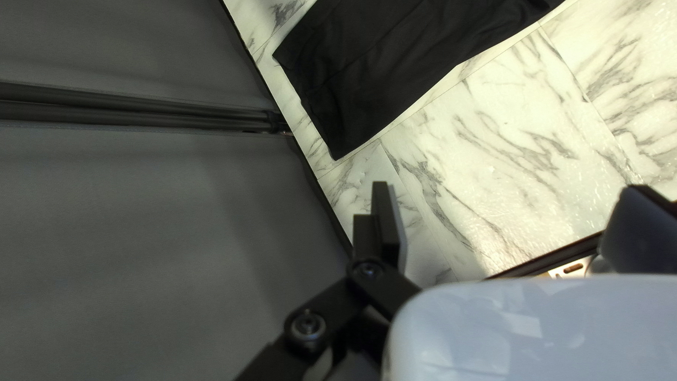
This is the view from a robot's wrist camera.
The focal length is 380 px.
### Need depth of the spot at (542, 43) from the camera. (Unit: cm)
57 cm

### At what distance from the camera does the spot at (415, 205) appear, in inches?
27 in

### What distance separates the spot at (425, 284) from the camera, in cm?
70 cm

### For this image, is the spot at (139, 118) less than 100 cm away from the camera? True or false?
True

